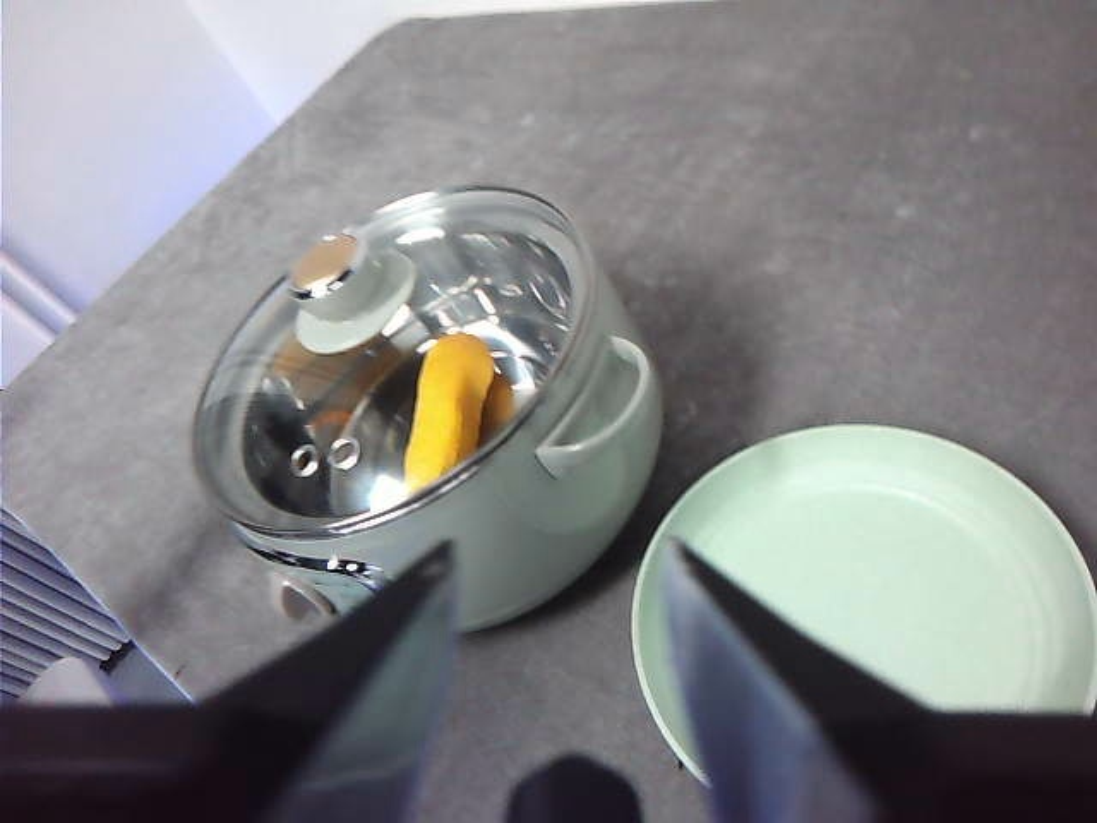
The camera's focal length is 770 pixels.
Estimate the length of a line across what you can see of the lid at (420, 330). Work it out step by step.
Real span ≈ 24.1 cm
Edges: (233, 517), (546, 205)
Span in pixels = √((546 - 233)² + (517 - 205)²) = 442 px
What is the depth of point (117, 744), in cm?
5.4
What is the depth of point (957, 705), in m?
0.333
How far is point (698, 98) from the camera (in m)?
0.692
